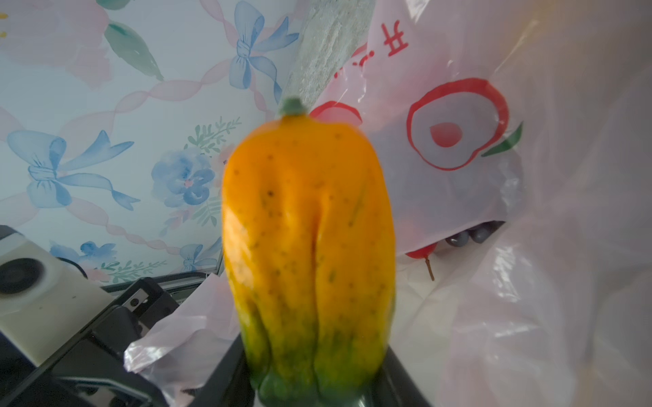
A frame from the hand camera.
How far into the scene is point [107, 264], counting from the camera? Don't use digits. -> fifty-five centimetres
How far into the scene is point [131, 149], counting from the camera? Don't use digits. -> forty-five centimetres
How far into the scene is point [233, 281], counting from the camera? Don't use digits. -> six centimetres
How far into the scene is point [108, 365], counting from the camera? Don't use digits. -> fourteen centimetres
How far into the scene is point [195, 31], counting from the camera? Don't use digits. -> forty-one centimetres
How far into the scene is point [68, 56], counting from the camera? Don't use digits. -> thirty-four centimetres
Say whether point [501, 94] is located less than 20 centimetres from the camera that shot this. Reply YES or NO. -> YES
